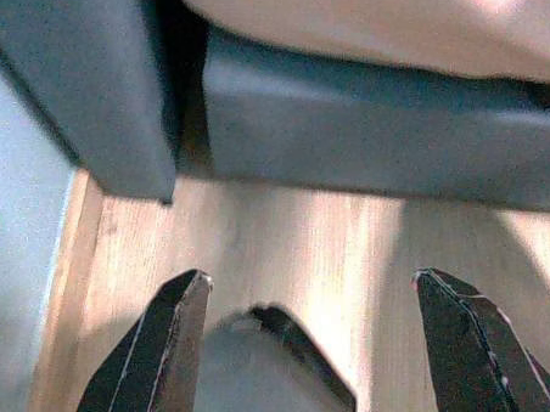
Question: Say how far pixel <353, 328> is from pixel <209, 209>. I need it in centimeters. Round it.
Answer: Roughly 23 centimeters.

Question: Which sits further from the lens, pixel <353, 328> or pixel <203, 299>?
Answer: Pixel <353, 328>, I'd say.

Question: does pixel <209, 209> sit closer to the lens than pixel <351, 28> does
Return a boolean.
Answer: false

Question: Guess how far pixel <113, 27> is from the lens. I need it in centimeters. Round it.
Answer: The depth is 33 centimeters.

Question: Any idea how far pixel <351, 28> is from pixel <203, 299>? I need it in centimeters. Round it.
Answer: It's about 27 centimeters.

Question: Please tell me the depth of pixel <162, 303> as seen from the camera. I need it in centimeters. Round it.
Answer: Depth: 9 centimeters.

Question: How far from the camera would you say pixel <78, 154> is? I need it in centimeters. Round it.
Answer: 53 centimeters, roughly.

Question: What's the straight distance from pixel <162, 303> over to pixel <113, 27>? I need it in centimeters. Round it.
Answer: Around 29 centimeters, point to point.

